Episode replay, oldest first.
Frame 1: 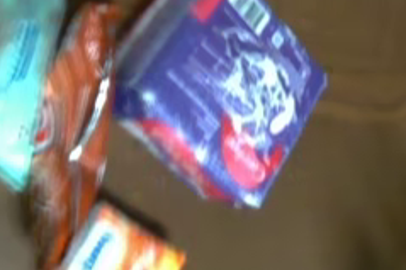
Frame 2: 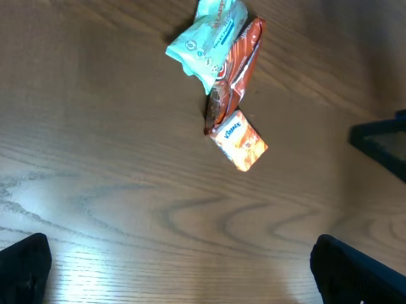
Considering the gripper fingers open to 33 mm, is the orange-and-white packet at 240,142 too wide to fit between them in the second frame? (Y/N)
Y

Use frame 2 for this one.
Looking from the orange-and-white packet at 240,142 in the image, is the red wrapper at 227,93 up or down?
up

